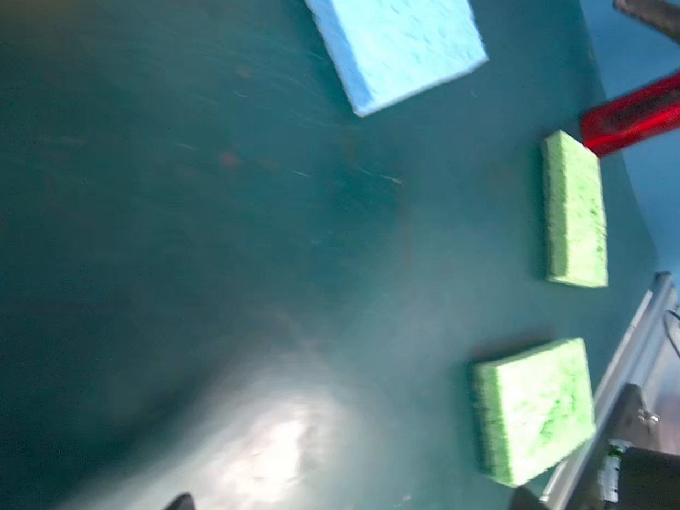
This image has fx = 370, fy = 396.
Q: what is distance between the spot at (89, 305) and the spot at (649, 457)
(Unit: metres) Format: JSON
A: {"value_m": 0.416}
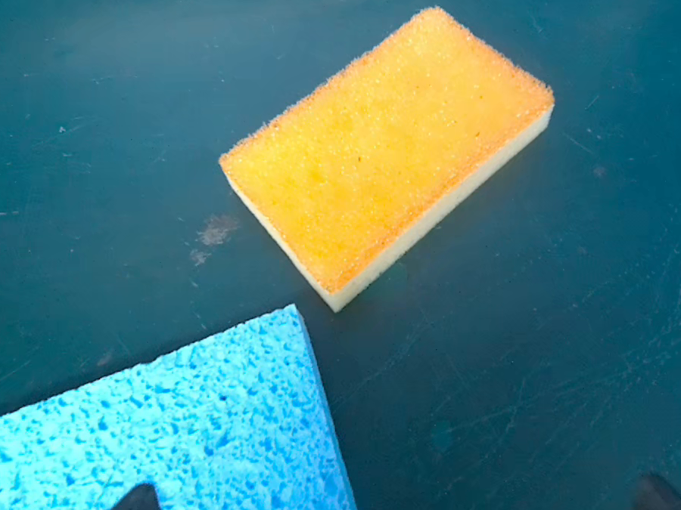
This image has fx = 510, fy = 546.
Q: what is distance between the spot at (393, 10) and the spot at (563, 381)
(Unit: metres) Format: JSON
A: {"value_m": 0.183}
